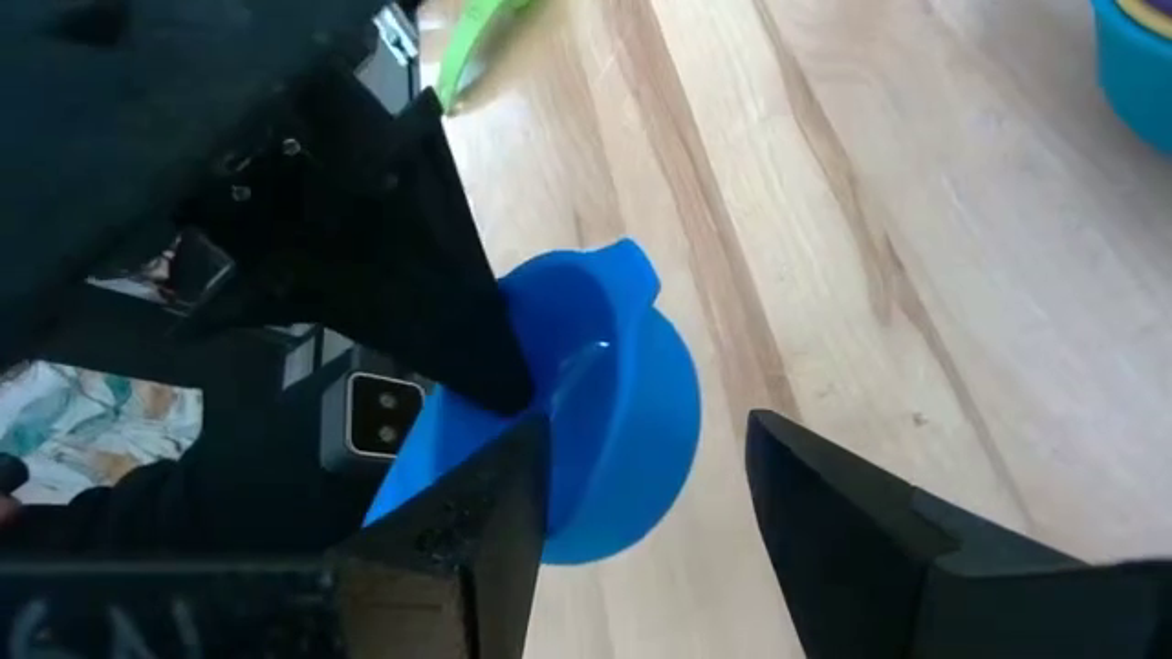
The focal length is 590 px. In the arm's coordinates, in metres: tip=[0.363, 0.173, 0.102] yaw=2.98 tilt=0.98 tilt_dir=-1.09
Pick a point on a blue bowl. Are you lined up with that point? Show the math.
Blue bowl: pixel (645, 431)
Spot straight below the gripper: (848, 485)
Offset right in the picture ≈ -0.008 m
Offset up in the picture ≈ 0.004 m
Picture right, in the arm's axes = (cos(yaw), sin(yaw)) = (cos(2.98), sin(2.98)) = (-0.987, 0.161)
Picture up, in the arm's axes = (-sin(yaw), cos(yaw)) = (-0.161, -0.987)
Move = offset right × picture right + offset up × picture up = -0.008 × (-0.987, 0.161) + 0.004 × (-0.161, -0.987) = (0.007, -0.005) m
Target = tip + move = (0.363, 0.173) + (0.007, -0.005) = (0.370, 0.168) m
Length of the move = √(0.007² + (-0.005)²) = 0.009 m
Lined up (within 0.02 m)? 0.009 < 0.02, so yes
